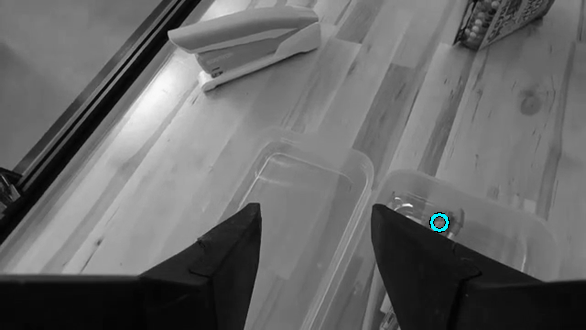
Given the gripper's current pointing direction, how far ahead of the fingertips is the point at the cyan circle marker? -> 13.9 centimetres
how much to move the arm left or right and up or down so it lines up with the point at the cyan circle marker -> 12.1 centimetres to the right / 8.4 centimetres down
